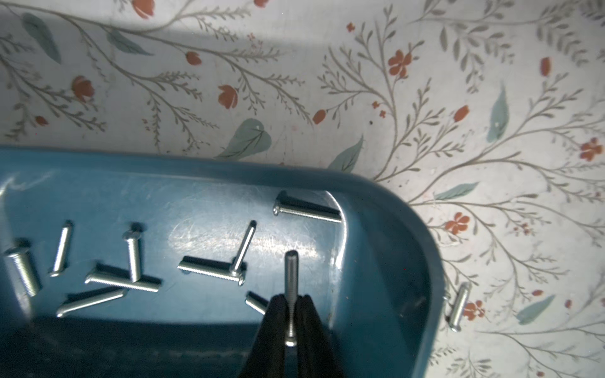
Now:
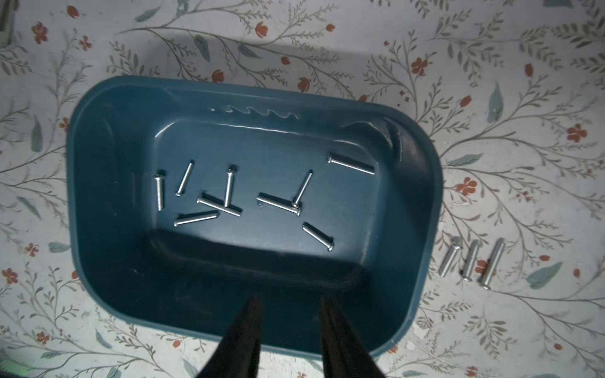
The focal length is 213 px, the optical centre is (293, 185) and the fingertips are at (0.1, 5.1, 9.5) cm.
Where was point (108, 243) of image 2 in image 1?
out of view
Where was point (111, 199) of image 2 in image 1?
out of view
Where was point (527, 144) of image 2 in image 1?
[532, 166]
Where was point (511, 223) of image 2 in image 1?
[505, 260]
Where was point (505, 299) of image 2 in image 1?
[492, 338]
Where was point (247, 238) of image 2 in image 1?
[176, 314]
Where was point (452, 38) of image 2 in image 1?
[447, 18]
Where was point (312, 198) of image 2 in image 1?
[258, 258]
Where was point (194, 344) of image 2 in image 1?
out of view
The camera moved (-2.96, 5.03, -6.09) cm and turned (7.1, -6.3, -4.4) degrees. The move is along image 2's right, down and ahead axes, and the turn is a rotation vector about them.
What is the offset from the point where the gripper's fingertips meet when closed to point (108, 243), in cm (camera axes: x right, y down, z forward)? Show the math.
Match in image 1: out of view, so can't triangulate
Estimated depth ≈ 17.7 cm
Right of the camera ≈ -15.5 cm
Down from the camera ≈ 4.6 cm
Offset = (right, down, depth) − fingertips = (-15.5, 4.6, 17.7) − (0.1, 5.1, 9.5) = (-15.6, -0.5, 8.2) cm
Would closing now pinch that exact spot? no
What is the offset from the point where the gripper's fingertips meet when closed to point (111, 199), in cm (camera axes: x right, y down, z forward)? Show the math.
Match in image 1: out of view, so can't triangulate
Estimated depth ≈ 17.6 cm
Right of the camera = (x − centre x) × depth / focal length = (111 − 293) × 17.6 / 213 = -15.0 cm
Down from the camera = (y − centre y) × depth / focal length = (199 − 185) × 17.6 / 213 = 1.2 cm
Offset = (right, down, depth) − fingertips = (-15.0, 1.2, 17.6) − (0.1, 5.1, 9.5) = (-15.1, -3.9, 8.1) cm
Would closing now pinch that exact spot? no
